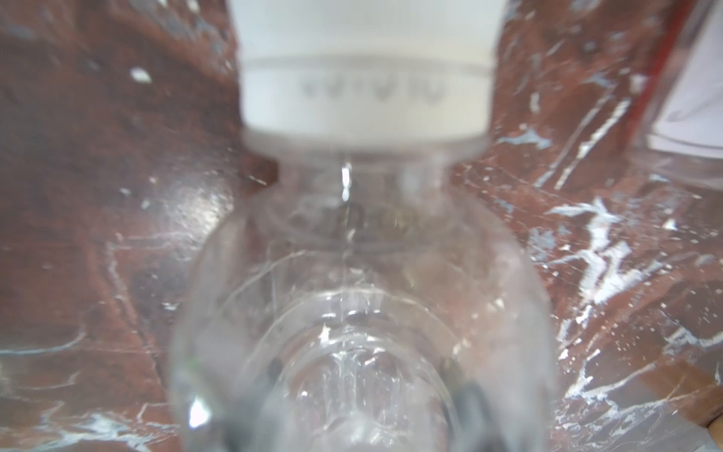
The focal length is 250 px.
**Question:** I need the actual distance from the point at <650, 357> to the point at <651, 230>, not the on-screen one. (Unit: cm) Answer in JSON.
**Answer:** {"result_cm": 13.1}

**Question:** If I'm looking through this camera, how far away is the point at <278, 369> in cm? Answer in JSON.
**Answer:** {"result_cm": 8.9}

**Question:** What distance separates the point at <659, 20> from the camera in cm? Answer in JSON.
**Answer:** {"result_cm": 8.1}

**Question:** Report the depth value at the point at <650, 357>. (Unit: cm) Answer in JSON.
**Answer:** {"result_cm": 18.8}

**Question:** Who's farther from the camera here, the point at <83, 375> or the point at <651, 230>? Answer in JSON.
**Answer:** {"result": "point at <651, 230>"}

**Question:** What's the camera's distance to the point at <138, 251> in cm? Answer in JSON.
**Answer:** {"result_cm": 7.8}

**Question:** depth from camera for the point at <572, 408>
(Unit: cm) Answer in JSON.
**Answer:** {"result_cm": 19.8}

